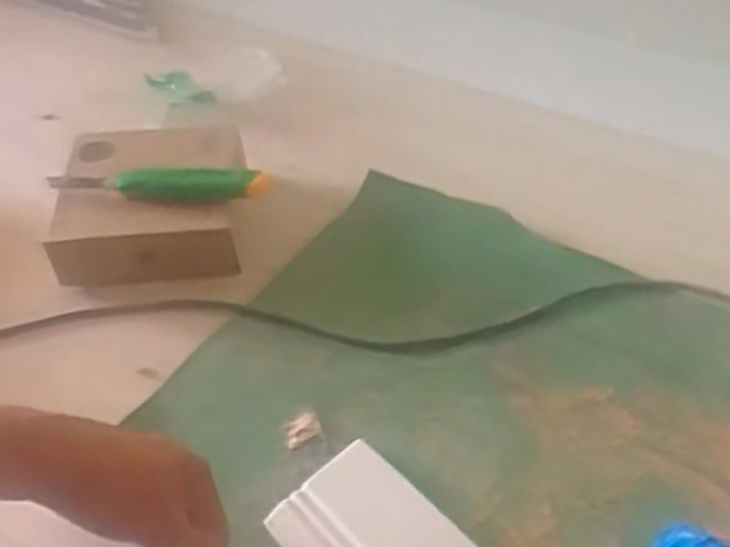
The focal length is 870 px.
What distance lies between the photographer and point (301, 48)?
1.055 metres

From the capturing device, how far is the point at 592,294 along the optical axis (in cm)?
77.2

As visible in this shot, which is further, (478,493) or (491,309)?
(491,309)

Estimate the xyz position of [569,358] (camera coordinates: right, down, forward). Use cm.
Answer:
(16.8, 7.0, 71.3)

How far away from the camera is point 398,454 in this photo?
665 mm

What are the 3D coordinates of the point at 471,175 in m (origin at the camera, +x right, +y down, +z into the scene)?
(0.119, -0.109, 0.971)

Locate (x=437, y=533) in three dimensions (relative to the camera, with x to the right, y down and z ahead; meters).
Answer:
(0.050, 0.180, 0.597)

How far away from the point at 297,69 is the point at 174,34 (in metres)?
0.210

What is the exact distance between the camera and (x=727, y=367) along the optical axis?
0.726 metres

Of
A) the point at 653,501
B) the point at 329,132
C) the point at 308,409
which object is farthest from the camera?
the point at 329,132

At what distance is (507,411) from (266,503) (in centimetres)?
20.1

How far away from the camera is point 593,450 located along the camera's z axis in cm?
65.3

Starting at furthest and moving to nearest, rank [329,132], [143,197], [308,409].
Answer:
1. [329,132]
2. [143,197]
3. [308,409]

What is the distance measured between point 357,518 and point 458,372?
0.532 feet

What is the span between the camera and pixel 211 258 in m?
0.814

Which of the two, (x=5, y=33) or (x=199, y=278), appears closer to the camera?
(x=199, y=278)

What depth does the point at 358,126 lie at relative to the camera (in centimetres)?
104.3

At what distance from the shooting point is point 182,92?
0.998 m

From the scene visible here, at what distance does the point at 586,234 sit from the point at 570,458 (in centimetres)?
33.4

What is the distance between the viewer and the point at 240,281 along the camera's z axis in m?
0.840

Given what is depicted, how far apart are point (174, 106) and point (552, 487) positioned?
0.618 meters

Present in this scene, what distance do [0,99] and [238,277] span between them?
421mm

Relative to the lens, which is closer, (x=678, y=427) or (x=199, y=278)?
(x=678, y=427)
